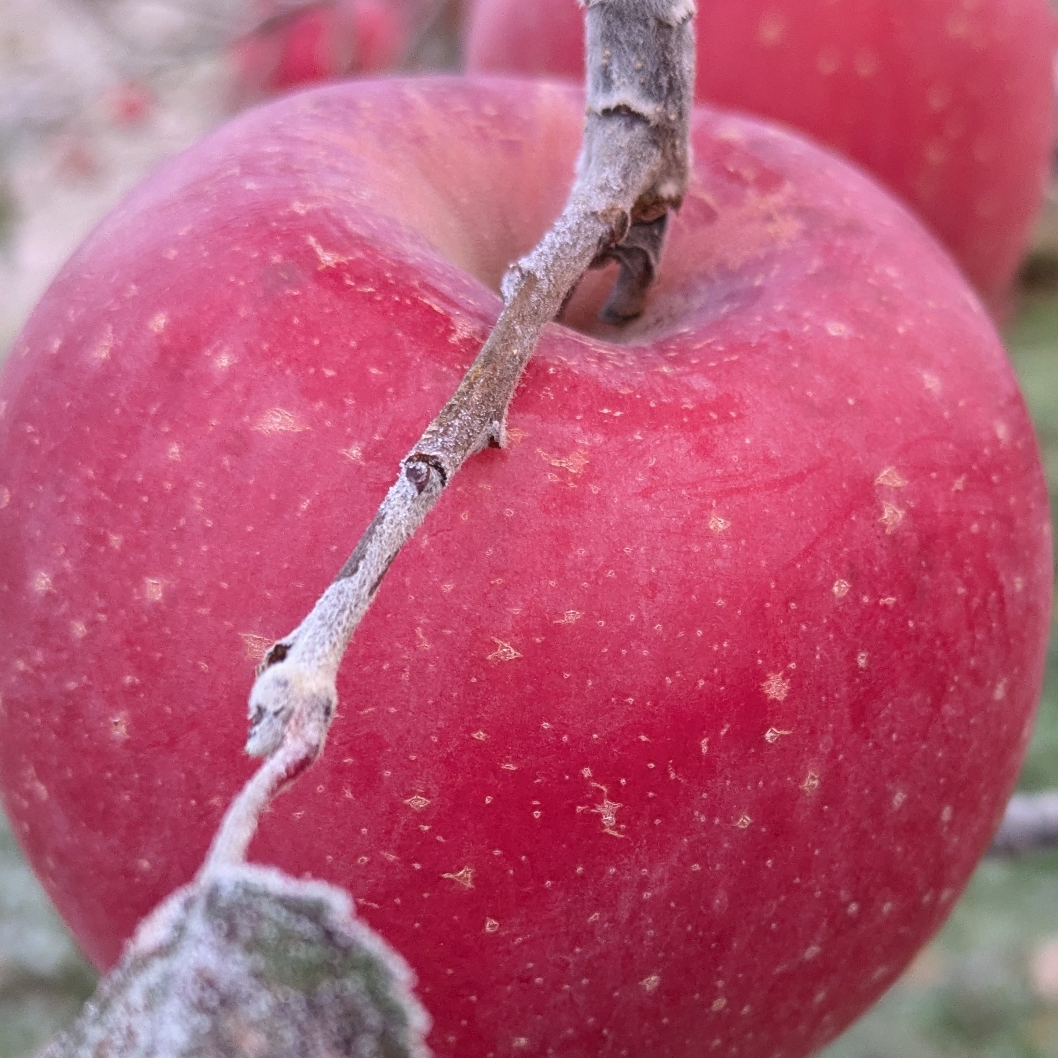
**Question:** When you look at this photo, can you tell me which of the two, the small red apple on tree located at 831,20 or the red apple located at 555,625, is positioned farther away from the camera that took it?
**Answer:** the small red apple on tree

